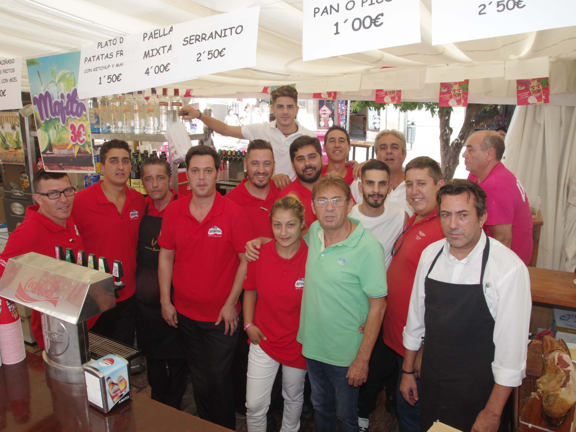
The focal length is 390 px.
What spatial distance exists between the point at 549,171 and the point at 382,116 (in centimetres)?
972

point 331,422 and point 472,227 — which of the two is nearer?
point 472,227

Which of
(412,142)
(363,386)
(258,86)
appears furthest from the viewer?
(412,142)

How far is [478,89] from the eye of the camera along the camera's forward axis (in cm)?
394

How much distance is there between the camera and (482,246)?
1.76m

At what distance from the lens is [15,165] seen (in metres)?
4.03

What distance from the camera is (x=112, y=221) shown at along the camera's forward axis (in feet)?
9.05

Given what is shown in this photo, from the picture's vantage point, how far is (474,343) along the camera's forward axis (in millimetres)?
1764

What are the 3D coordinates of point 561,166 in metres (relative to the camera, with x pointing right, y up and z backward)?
(2.91, 0.53, -4.11)

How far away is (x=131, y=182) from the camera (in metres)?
3.63

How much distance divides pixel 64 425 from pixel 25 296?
55 cm

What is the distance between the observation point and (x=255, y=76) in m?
3.88

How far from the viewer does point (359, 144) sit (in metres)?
8.98

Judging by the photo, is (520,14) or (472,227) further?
(472,227)

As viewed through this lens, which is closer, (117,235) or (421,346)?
(421,346)

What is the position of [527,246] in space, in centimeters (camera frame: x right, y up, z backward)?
(182, -23, -293)

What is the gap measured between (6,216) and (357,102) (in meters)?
5.02

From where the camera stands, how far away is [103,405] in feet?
4.85

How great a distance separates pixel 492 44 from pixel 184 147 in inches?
85.4

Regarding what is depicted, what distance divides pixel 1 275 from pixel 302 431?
215 cm

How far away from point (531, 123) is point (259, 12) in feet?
12.7

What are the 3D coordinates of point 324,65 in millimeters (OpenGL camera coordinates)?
(322, 1336, -3470)

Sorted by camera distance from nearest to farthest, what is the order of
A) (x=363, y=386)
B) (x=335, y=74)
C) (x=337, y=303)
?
(x=337, y=303), (x=363, y=386), (x=335, y=74)
